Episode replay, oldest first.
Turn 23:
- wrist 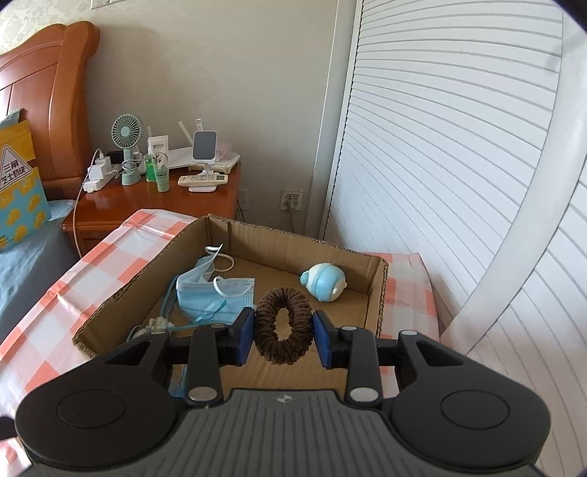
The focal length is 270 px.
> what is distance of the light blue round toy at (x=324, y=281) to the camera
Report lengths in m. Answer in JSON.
{"estimate_m": 0.318}
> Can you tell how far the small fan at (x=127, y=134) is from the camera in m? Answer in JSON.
{"estimate_m": 0.647}
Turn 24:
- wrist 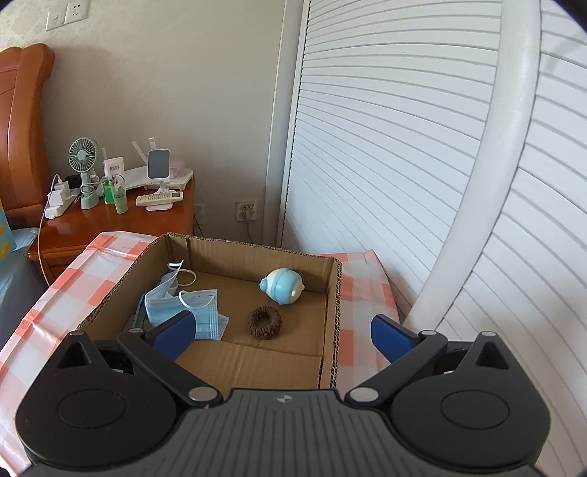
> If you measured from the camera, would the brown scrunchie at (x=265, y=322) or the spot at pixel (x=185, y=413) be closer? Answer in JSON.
{"estimate": "spot at pixel (x=185, y=413)"}
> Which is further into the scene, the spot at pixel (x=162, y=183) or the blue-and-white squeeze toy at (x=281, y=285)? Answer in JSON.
{"estimate": "spot at pixel (x=162, y=183)"}
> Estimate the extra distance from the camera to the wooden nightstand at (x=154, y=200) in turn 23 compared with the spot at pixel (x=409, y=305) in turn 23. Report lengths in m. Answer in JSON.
{"estimate_m": 0.295}
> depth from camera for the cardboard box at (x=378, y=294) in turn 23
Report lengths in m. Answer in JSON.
{"estimate_m": 0.291}
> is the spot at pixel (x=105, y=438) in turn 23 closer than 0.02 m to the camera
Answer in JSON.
{"estimate": false}
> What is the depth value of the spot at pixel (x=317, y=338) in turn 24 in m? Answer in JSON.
{"estimate_m": 0.319}
